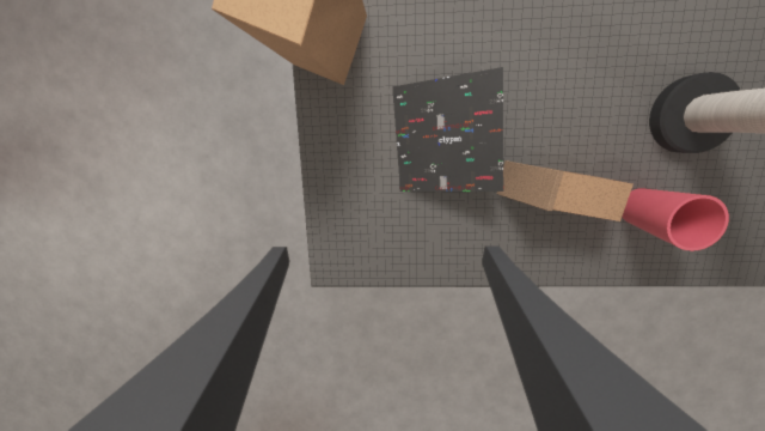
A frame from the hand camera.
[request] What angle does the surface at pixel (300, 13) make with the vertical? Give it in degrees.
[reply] 90
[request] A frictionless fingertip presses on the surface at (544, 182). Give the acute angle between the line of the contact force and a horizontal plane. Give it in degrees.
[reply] 27
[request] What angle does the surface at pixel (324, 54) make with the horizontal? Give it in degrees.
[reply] 90
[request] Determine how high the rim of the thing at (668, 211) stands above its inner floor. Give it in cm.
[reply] 8.3
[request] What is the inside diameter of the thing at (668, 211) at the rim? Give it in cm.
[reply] 5.3
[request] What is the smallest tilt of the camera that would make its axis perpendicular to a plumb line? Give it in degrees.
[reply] 76
